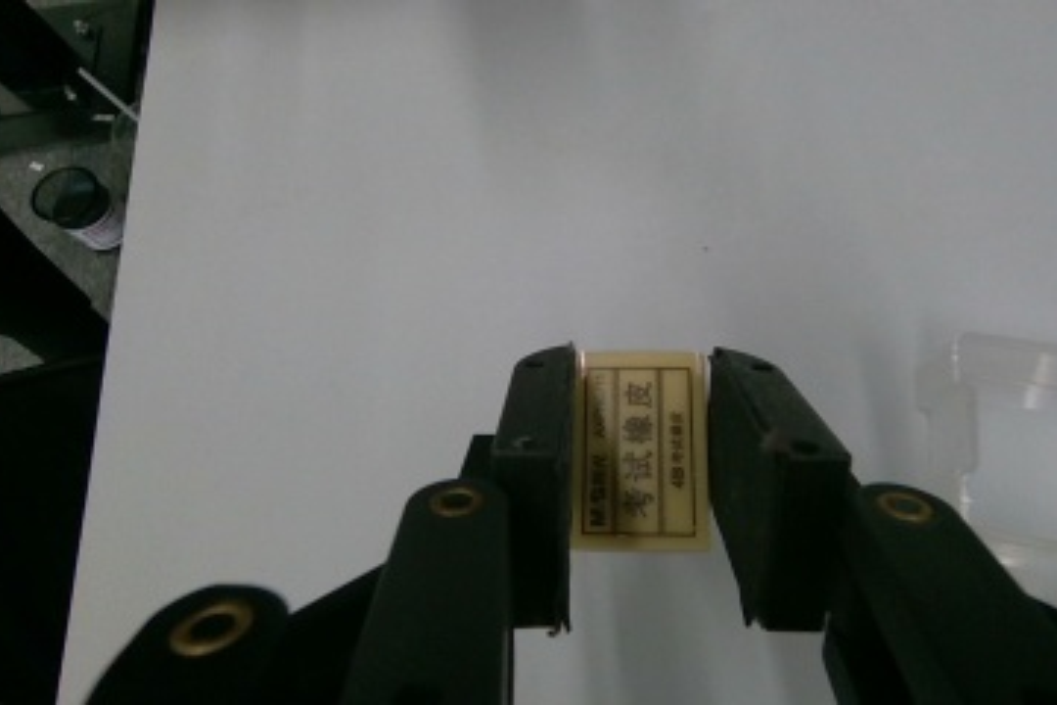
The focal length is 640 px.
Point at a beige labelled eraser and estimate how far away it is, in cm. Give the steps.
Position in the image: (641, 395)
Opposite edges: (640, 353), (640, 550)
Apparent size = 550 - 353 = 197 px
Real size ~ 2.7 cm
Distance = focal length * real size / apparent size = 640 * 2.7 / 197 = 8.8 cm
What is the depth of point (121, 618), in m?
0.146
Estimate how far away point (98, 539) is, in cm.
15.2
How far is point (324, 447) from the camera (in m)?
0.157
